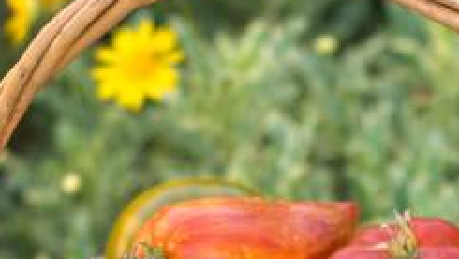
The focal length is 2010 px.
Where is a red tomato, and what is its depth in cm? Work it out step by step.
Location: (253, 241)
Edges: (139, 231), (343, 243)
Size in pixels = √((343 - 139)² + (243 - 231)²) = 204 px
Real size ≈ 9.1 cm
Depth = focal length × real size / size in pixels = 2010 × 9.1 / 204 = 89.7 cm
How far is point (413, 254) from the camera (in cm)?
86.6
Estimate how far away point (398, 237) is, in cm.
86.5
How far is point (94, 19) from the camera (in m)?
0.82
